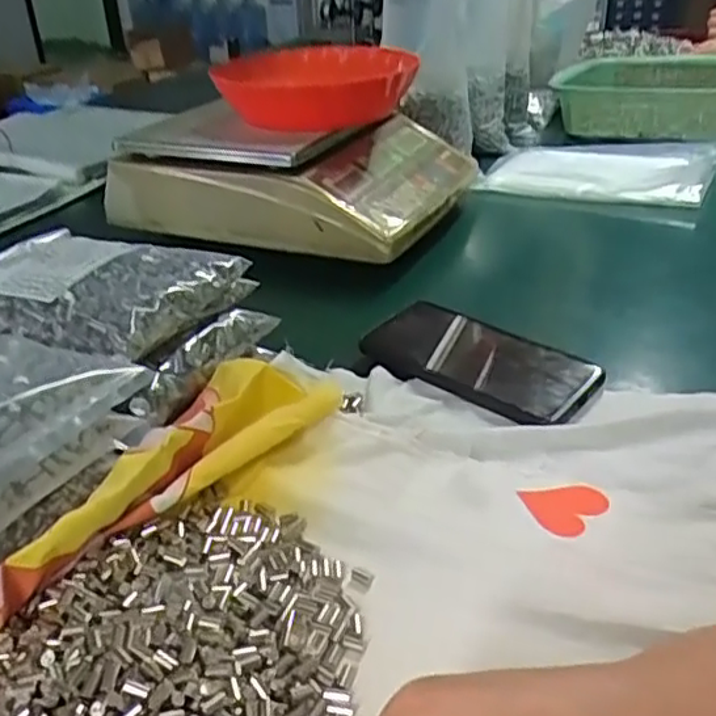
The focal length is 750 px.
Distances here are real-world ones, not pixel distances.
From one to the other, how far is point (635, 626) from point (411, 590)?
101mm

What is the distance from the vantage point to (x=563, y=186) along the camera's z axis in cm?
84.8

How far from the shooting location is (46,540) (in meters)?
0.341

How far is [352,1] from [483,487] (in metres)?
1.260

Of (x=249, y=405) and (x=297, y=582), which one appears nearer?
(x=297, y=582)

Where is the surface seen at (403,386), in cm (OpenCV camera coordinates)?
(3.1, 2.0, 51.6)

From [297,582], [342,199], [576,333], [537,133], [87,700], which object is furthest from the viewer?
[537,133]

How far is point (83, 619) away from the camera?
32.9cm

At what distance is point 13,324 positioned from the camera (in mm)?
431

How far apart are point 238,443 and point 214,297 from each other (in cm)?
10.6

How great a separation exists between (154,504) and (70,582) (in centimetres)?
5.6

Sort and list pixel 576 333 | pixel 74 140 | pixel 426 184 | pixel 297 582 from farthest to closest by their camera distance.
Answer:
pixel 74 140
pixel 426 184
pixel 576 333
pixel 297 582

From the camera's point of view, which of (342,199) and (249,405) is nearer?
(249,405)

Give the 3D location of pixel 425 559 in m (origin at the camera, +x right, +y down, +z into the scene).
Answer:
(0.034, 0.101, 0.373)

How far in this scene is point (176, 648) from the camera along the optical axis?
320mm

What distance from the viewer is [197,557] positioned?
1.236 ft

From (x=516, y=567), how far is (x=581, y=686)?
0.156m

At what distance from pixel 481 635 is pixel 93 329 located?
0.261m

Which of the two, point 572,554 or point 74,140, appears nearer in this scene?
point 572,554

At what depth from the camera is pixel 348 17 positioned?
1460 millimetres

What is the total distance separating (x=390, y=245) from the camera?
0.645 m

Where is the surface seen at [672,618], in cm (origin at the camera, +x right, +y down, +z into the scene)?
(14.0, 11.6, 33.3)

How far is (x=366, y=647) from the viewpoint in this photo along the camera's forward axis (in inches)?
13.13
